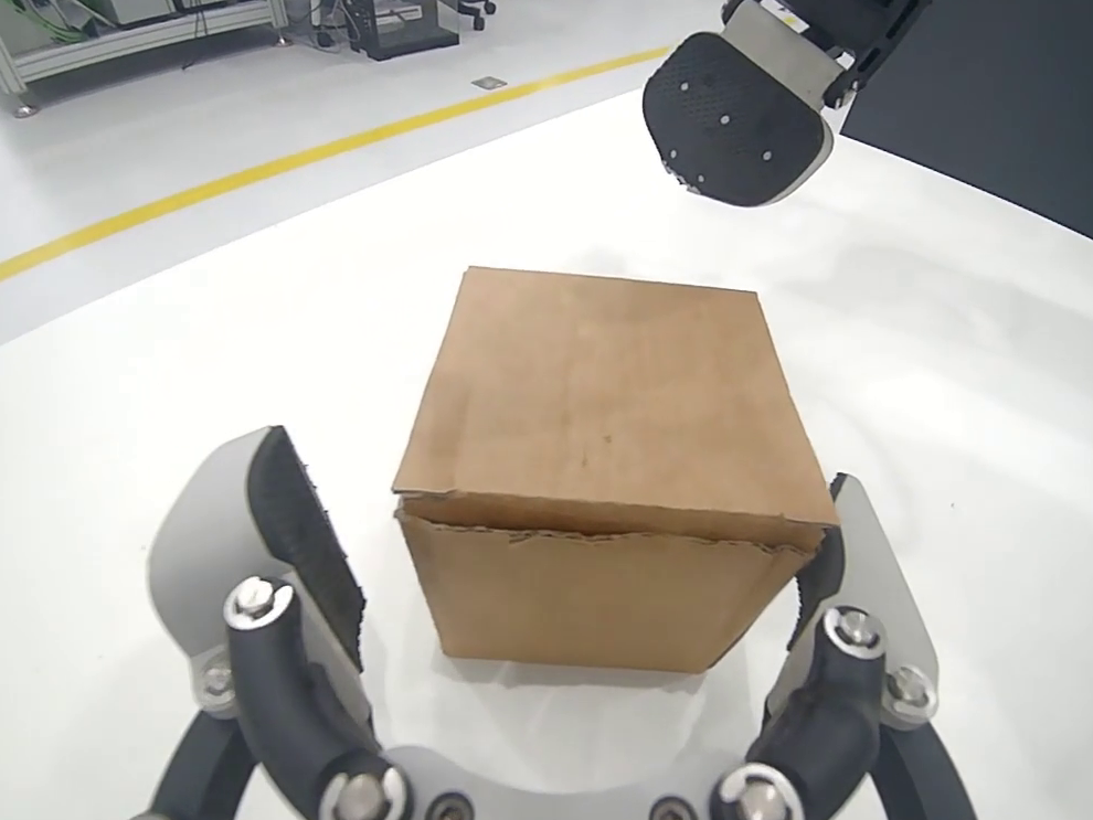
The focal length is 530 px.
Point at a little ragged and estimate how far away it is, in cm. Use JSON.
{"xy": [606, 465], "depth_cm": 9.9}
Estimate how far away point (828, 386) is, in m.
0.243
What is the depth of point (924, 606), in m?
0.178
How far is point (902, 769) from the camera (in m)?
0.072
